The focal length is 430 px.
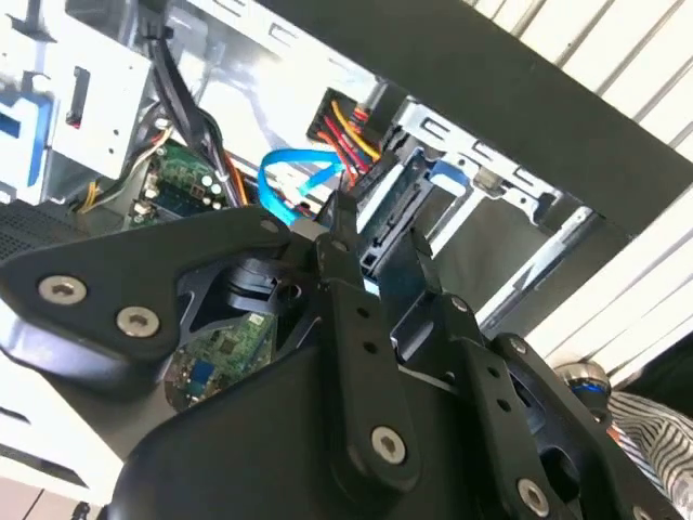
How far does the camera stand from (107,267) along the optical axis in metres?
0.077

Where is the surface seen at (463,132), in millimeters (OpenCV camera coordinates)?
(49, -51, 175)

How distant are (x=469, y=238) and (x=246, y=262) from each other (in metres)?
0.252

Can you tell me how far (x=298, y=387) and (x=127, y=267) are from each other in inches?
1.51

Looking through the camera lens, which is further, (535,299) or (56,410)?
(535,299)

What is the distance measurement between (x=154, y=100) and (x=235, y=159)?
107 mm

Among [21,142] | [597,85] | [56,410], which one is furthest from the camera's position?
[597,85]

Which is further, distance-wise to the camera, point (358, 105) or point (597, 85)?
point (597, 85)

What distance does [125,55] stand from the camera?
6.83 inches

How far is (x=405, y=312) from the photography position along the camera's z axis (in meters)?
0.138

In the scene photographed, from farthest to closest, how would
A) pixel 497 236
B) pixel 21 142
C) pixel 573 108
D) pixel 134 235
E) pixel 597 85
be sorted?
pixel 597 85
pixel 497 236
pixel 21 142
pixel 573 108
pixel 134 235

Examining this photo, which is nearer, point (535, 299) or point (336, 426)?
point (336, 426)

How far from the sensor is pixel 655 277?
40.1cm

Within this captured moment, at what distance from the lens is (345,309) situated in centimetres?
9.2

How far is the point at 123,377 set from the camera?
6.5cm

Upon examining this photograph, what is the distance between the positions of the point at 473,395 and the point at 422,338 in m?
0.041

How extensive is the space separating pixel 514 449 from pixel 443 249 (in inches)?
11.65

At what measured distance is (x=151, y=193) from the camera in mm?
346

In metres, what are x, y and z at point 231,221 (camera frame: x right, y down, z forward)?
(-0.029, -0.009, 0.108)

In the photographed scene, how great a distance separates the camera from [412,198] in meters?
0.211

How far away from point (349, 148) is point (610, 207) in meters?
0.115

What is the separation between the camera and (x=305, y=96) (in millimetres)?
335

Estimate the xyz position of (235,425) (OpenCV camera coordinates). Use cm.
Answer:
(-1.7, 2.6, 6.5)
